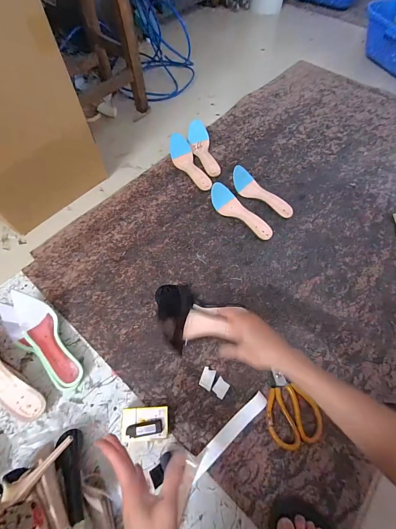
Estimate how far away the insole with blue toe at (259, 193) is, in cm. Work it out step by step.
Opposite edges: (233, 170), (290, 217)
Real size ~ 22.8 cm
Size in pixels = sqrt((290 - 233)**2 + (217 - 170)**2) = 74 px
Focal length ~ 250 px
Distance = focal length * real size / size in pixels = 250 * 22.8 / 74 = 77.0 cm
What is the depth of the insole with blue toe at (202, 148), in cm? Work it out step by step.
Opposite edges: (192, 120), (212, 177)
Real size ~ 20.9 cm
Size in pixels = sqrt((212 - 192)**2 + (177 - 120)**2) = 60 px
Distance = focal length * real size / size in pixels = 250 * 20.9 / 60 = 87.1 cm
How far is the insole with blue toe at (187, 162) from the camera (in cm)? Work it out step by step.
Opposite edges: (172, 133), (207, 191)
Real size ~ 22.3 cm
Size in pixels = sqrt((207 - 172)**2 + (191 - 133)**2) = 68 px
Distance = focal length * real size / size in pixels = 250 * 22.3 / 68 = 82.0 cm
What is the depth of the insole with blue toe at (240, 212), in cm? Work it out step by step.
Opposite edges: (211, 187), (269, 239)
Real size ~ 22.9 cm
Size in pixels = sqrt((269 - 211)**2 + (239 - 187)**2) = 78 px
Distance = focal length * real size / size in pixels = 250 * 22.9 / 78 = 73.4 cm
